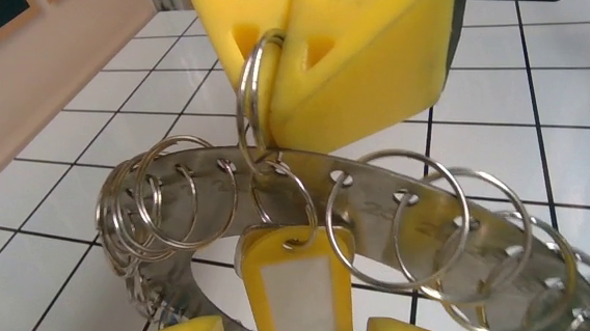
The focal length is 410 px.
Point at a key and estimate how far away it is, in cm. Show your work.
Pixel: (296, 300)
Opposite edges: (251, 311), (350, 280)
Span in the image = sqrt((350 - 251)^2 + (311 - 280)^2) = 104 px
Physical span: about 2.2 cm
Depth = focal length * physical span / span in the image = 410 * 2.2 / 104 = 8.7 cm
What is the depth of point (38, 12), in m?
0.58
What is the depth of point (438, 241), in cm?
8.2
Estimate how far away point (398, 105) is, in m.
0.08
